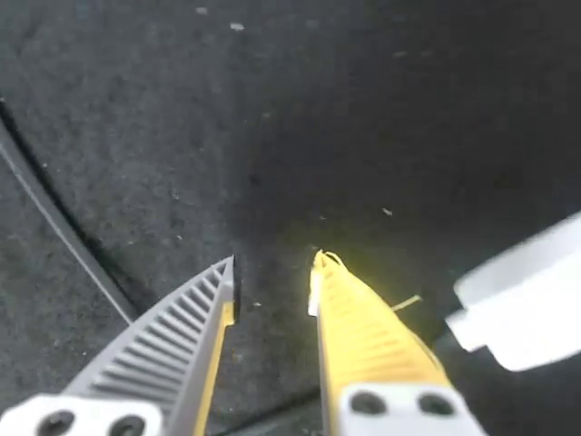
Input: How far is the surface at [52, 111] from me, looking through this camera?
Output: approx. 0.118 metres
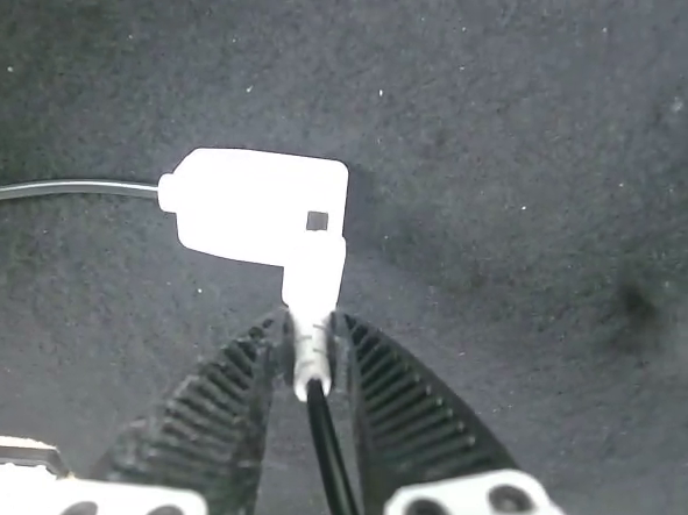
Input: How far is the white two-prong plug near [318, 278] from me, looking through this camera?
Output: approx. 0.135 metres
